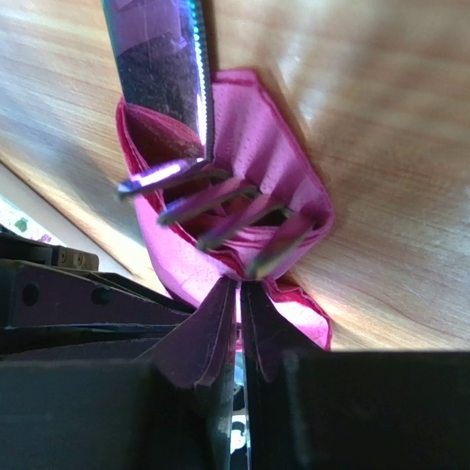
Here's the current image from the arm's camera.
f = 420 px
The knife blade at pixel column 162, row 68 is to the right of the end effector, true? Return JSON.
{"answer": false}

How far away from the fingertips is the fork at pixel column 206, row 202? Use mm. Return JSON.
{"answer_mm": 60}

